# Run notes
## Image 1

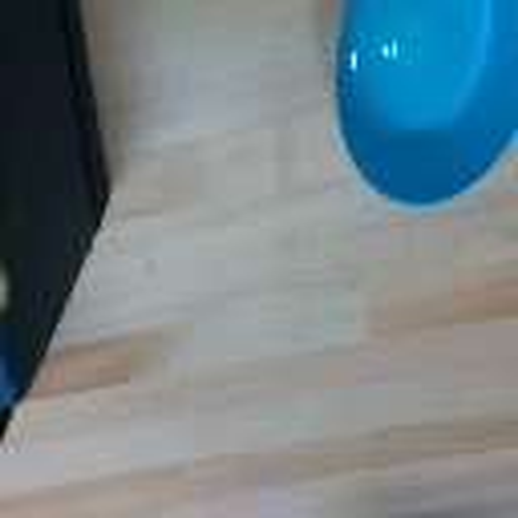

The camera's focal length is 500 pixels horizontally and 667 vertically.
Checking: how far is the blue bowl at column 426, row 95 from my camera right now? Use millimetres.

307mm

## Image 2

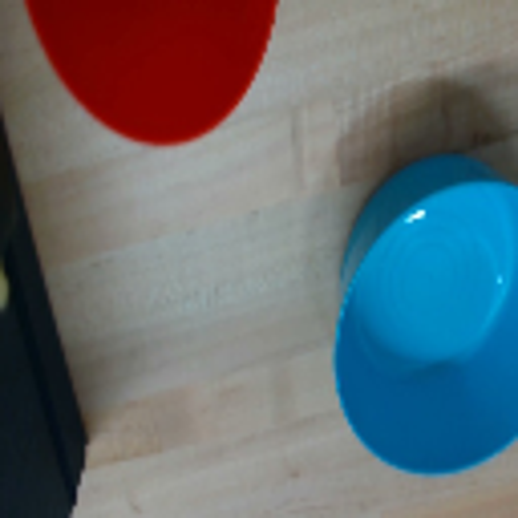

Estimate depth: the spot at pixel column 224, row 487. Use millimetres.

305mm

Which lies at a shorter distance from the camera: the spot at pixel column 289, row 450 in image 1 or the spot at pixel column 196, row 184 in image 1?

the spot at pixel column 196, row 184 in image 1

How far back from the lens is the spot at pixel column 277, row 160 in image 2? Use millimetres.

233mm

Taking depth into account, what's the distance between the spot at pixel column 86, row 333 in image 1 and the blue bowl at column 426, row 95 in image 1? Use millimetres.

259mm

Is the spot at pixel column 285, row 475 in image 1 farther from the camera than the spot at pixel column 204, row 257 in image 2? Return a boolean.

true

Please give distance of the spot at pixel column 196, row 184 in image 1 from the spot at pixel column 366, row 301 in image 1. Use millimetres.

134mm

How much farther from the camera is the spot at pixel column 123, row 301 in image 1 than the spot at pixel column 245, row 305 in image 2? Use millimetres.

91mm

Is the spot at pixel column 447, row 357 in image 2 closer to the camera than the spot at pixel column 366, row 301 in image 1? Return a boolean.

true

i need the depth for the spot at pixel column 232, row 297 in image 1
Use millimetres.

351mm

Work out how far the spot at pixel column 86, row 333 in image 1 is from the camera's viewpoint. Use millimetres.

360mm

